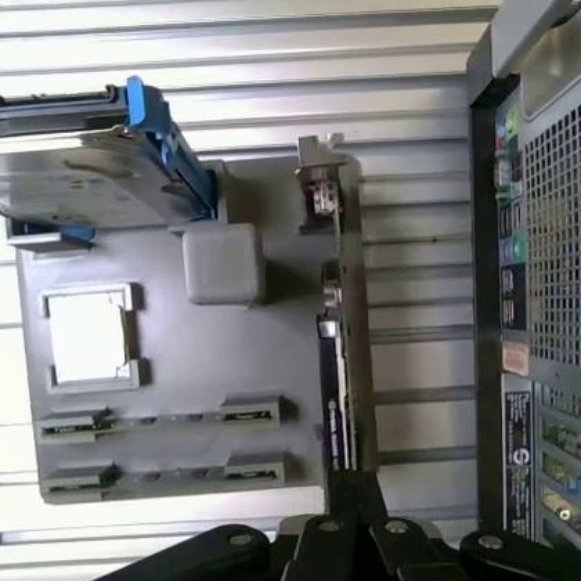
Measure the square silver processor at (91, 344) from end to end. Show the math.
Real size ≈ 6.4 cm
Opposite edges: (86, 286), (96, 391)
Apparent size = √((96 − 86)² + (391 − 286)²) = 105 px
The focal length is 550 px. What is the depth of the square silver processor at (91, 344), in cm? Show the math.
Distance from the camera = focal length × real size ÷ apparent size = 550 × 6.4 ÷ 105 = 33.5 cm
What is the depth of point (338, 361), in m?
0.268
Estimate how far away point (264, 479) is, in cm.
32.6
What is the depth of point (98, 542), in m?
0.357
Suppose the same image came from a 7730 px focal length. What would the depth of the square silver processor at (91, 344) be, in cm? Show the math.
Distance from the camera = focal length × real size ÷ apparent size = 7730 × 6.4 ÷ 105 = 471.2 cm
